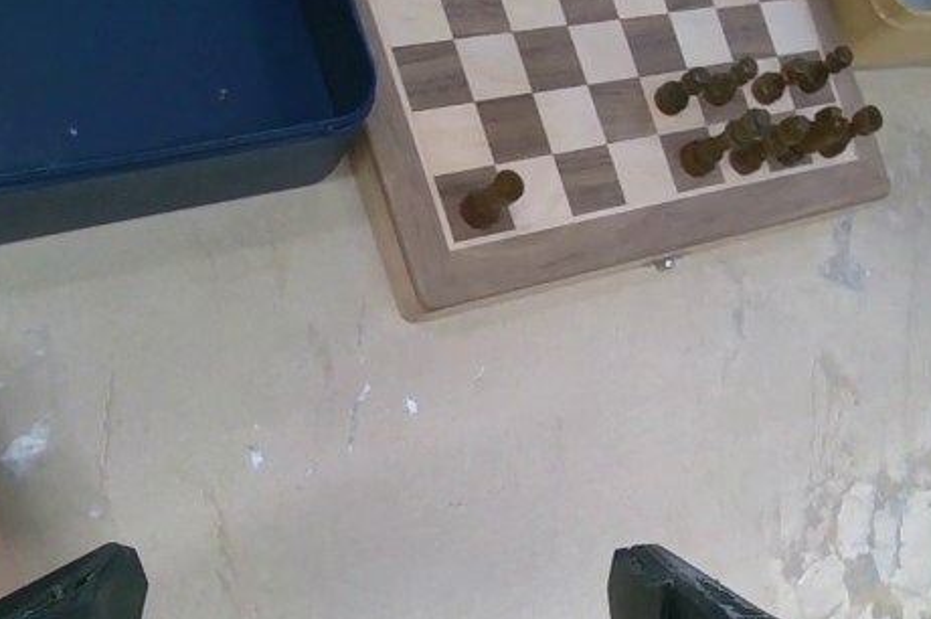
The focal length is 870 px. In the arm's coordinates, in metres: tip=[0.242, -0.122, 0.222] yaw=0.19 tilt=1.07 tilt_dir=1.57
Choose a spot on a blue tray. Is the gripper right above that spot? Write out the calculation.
Blue tray: pixel (81, 75)
Spot straight below the gripper: (225, 583)
Gap right in the image ≈ -0.071 m
Gap up in the image ≈ 0.200 m
Image right, in the arm's axes = (cos(yaw), sin(yaw)) = (cos(0.19), sin(0.19)) = (0.982, 0.189)
Image up, in the arm's axes = (-sin(yaw), cos(yaw)) = (-0.189, 0.982)
Move = gap right × image right + gap up × image up = -0.071 × (0.982, 0.189) + 0.200 × (-0.189, 0.982) = (-0.108, 0.183) m
New position = tip + move = (0.242, -0.122) + (-0.108, 0.183) = (0.134, 0.061) m
Distance to move = √((-0.108)² + 0.183²) = 0.212 m
Lined up (within 0.02 m)? 0.212 ≥ 0.02, so no
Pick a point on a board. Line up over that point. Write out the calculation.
Board: pixel (529, 55)
Spot straight below the gripper: (225, 583)
Gap right in the image ≈ 0.118 m
Gap up in the image ≈ 0.239 m
Image right, in the arm's axes = (cos(yaw), sin(yaw)) = (cos(0.19), sin(0.19)) = (0.982, 0.189)
Image up, in the arm's axes = (-sin(yaw), cos(yaw)) = (-0.189, 0.982)
Move = gap right × image right + gap up × image up = 0.118 × (0.982, 0.189) + 0.239 × (-0.189, 0.982) = (0.071, 0.257) m
New position = tip + move = (0.242, -0.122) + (0.071, 0.257) = (0.313, 0.135) m
Distance to move = √(0.071² + 0.257²) = 0.267 m
Lined up before moving (within 0.02 m)? 0.267 ≥ 0.02, so no
